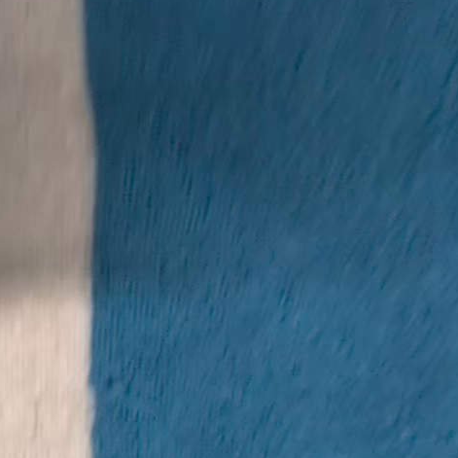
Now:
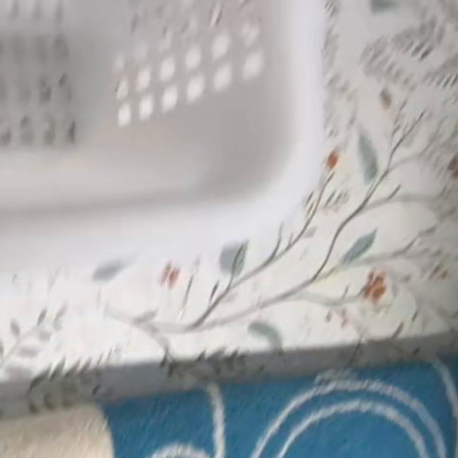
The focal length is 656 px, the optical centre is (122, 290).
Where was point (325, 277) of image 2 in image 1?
out of view
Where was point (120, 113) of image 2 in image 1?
out of view
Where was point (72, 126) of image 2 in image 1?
out of view
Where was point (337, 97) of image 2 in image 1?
out of view
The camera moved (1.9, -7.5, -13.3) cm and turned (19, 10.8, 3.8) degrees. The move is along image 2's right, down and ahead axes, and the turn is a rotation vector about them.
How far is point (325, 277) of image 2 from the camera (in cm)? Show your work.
Match in image 1: out of view, so can't triangulate
Depth ≈ 34.2 cm
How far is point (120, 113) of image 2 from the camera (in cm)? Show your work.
Match in image 1: out of view, so can't triangulate
Depth ≈ 28.0 cm
